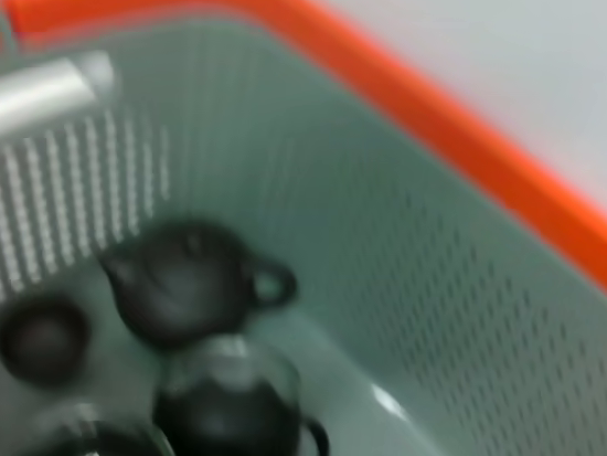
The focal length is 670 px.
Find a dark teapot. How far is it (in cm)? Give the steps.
Position in the image: (191, 284)
Edges: (120, 312), (253, 253)
Apparent size = sqrt((253 - 120)^2 + (312 - 253)^2) = 145 px
Real size: about 8.3 cm
Distance from the camera = focal length * real size / apparent size = 670 * 8.3 / 145 = 38.4 cm
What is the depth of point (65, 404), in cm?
36.0
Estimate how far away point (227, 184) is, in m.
0.402
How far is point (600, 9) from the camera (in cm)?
24.8
